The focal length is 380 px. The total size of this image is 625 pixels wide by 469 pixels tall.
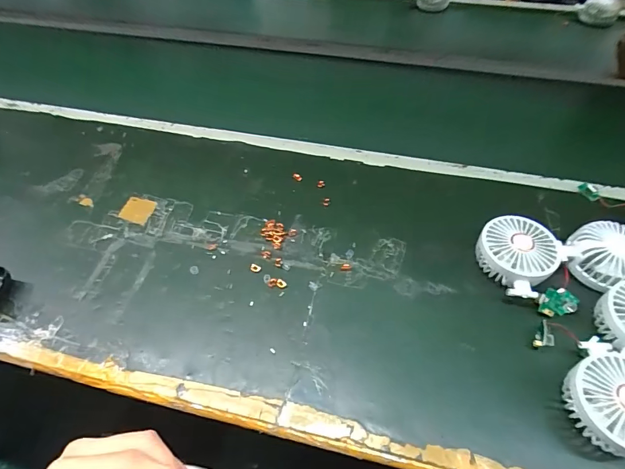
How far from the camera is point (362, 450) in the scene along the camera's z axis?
361 mm

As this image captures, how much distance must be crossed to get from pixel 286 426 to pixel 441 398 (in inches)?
6.41

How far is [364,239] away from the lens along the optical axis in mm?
507

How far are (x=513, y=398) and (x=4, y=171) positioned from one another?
74.8 centimetres

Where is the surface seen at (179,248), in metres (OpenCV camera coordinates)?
(-0.179, 0.019, 0.505)

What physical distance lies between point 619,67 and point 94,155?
1.01 metres

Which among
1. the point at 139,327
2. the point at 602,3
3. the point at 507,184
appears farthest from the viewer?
the point at 602,3

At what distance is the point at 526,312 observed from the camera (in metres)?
0.44

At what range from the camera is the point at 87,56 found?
0.88 m

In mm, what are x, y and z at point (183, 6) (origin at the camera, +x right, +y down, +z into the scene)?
(-403, -710, 1171)

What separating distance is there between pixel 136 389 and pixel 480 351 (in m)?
0.38

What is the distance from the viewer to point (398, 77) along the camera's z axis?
830 mm

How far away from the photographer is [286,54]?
86.1cm

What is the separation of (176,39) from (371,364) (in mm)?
859

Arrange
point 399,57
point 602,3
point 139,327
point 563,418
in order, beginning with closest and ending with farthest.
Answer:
1. point 563,418
2. point 139,327
3. point 399,57
4. point 602,3

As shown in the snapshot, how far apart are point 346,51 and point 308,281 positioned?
605mm

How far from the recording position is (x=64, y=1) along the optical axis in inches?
47.20

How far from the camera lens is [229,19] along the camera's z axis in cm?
118.5

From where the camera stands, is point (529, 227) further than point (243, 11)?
No

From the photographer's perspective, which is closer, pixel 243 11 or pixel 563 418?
pixel 563 418

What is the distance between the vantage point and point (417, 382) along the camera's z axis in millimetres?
400

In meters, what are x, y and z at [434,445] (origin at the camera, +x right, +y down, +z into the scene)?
(0.117, 0.204, 0.362)

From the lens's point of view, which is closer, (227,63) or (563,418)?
(563,418)
